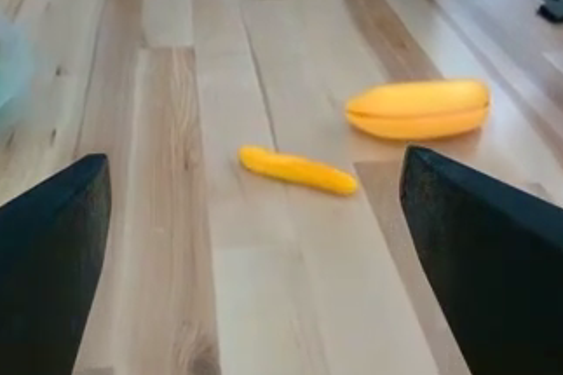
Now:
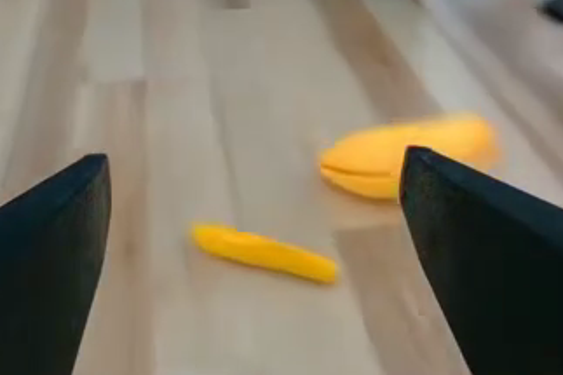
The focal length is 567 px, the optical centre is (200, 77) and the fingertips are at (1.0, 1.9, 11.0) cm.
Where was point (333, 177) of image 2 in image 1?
[356, 120]
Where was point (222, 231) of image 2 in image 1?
[264, 152]
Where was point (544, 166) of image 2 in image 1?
[532, 127]
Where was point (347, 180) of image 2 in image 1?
[368, 123]
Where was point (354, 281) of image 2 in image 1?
[370, 195]
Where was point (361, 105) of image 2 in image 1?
[380, 73]
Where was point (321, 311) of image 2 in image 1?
[344, 214]
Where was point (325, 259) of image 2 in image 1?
[347, 175]
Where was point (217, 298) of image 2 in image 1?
[259, 201]
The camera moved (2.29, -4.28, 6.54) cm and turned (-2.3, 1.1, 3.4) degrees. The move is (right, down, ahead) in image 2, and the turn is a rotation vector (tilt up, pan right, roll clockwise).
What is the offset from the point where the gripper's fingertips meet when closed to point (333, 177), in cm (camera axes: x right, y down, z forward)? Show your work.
Match in image 1: (356, 120)
Lens distortion: small
With the camera's turn undone = (356, 120) rotated by (2.3, -1.1, -3.4) degrees = (346, 88)
Disparity in y = 88 - 177 = -89 px
Pixels from centre = 88 - 77 = 11 px
Depth = (focal length · move down - pixels from centre · move ahead) / disparity = (567 · (-4.28) - 11 · 6.54) / (-89) = (-2426.76 - 71.94) / (-89) = -2498.7 / (-89) = 28.1 cm
Right of the camera = (x - centre x) · depth / focal length = (333 - 200) · 28.1 / 567 = 6.6 cm
Down from the camera = (y - centre y) · depth / focal length = (177 - 77) · 28.1 / 567 = 5.0 cm
Offset = (right, down, depth) - fingertips = (6.6, 5.0, 28.1) - (1.0, 1.9, 11.0) = (5.6, 3.1, 17.1) cm
Is that point where the fingertips would close? no
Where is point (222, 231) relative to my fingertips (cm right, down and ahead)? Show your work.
Match in image 1: (264, 152)
Lens distortion: small
With the camera's turn undone = (264, 152) rotated by (2.3, -1.1, -3.4) degrees = (256, 125)
Disparity in y = 125 - 231 = -106 px
Pixels from centre = 125 - 77 = 48 px
Depth = (focal length · move down - pixels from centre · move ahead) / disparity = (567 · (-4.28) - 48 · 6.54) / (-106) = (-2426.76 - 313.92) / (-106) = -2740.68 / (-106) = 25.9 cm
Right of the camera = (x - centre x) · depth / focal length = (222 - 200) · 25.9 / 567 = 1.0 cm
Down from the camera = (y - centre y) · depth / focal length = (231 - 77) · 25.9 / 567 = 7.0 cm
Offset = (right, down, depth) - fingertips = (1.0, 7.0, 25.9) - (1.0, 1.9, 11.0) = (0.0, 5.1, 14.9) cm
Is that point where the fingertips would close? no
